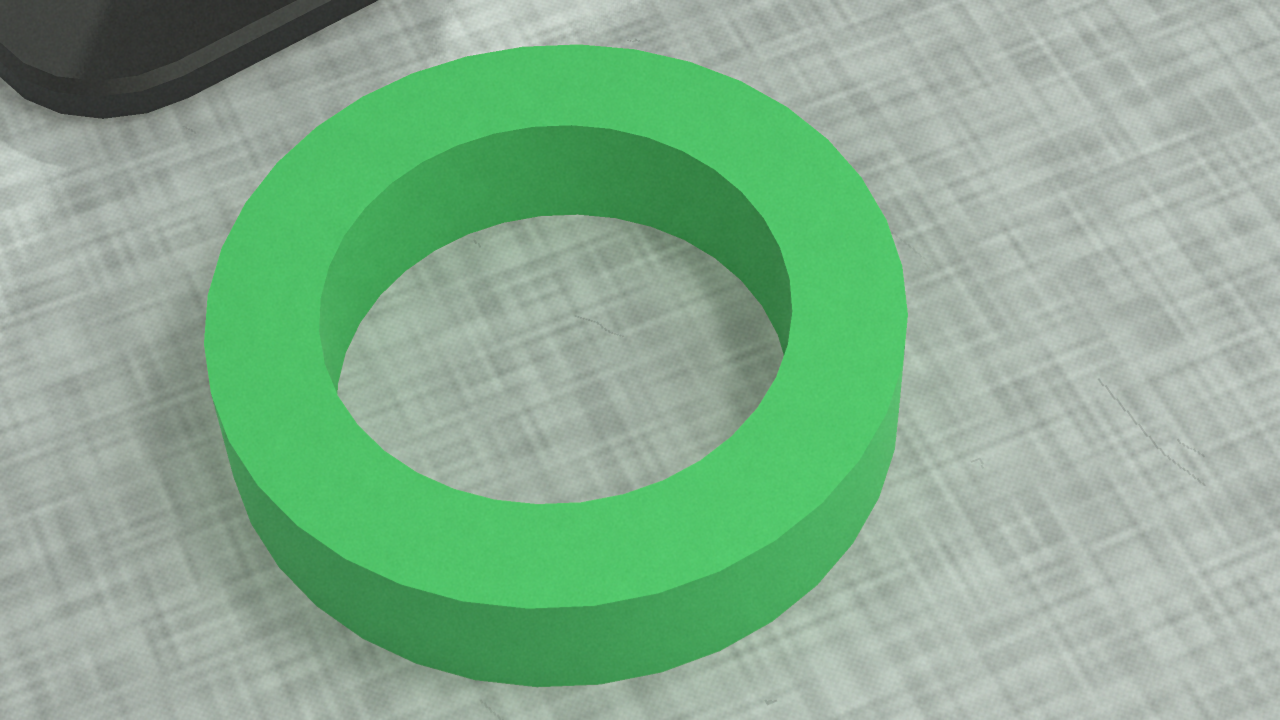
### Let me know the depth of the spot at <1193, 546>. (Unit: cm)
42.9 cm

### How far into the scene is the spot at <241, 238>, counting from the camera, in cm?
44.0 cm

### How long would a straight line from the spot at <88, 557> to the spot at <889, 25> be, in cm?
17.7 cm

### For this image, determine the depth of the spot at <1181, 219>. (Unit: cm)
46.8 cm

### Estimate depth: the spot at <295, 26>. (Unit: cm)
49.2 cm

